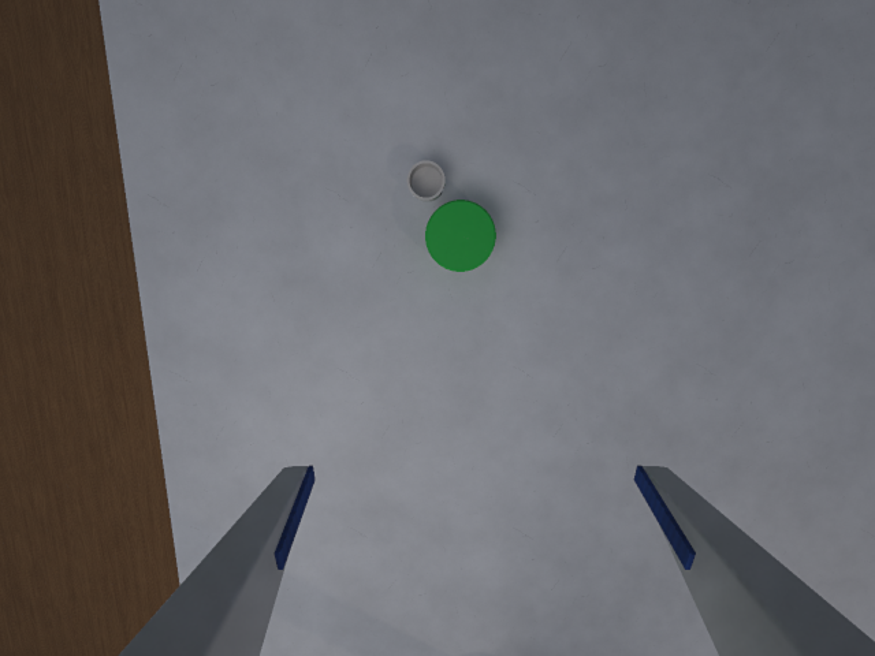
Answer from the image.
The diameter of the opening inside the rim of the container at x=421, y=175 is 1.1 inches.
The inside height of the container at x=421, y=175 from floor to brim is 0.5 inches.
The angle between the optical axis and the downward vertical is 10°.
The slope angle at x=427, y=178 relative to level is 0°.
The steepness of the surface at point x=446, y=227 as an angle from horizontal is 0°.
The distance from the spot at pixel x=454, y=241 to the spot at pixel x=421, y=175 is 2.6 inches.
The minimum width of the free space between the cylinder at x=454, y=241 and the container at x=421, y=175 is 0.4 inches.
